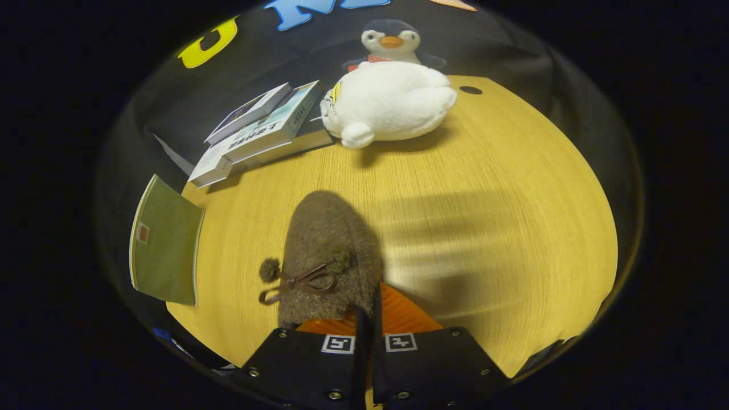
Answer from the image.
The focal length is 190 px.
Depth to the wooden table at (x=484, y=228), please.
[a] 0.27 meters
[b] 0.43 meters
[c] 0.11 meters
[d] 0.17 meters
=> [d] 0.17 meters
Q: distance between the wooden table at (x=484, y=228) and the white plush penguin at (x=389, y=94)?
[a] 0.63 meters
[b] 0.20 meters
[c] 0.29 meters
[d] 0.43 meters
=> [b] 0.20 meters
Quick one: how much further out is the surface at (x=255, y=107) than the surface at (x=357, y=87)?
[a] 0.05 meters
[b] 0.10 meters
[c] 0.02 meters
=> [b] 0.10 meters
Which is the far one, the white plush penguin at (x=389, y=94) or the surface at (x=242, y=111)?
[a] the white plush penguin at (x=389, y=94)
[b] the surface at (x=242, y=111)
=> [b] the surface at (x=242, y=111)
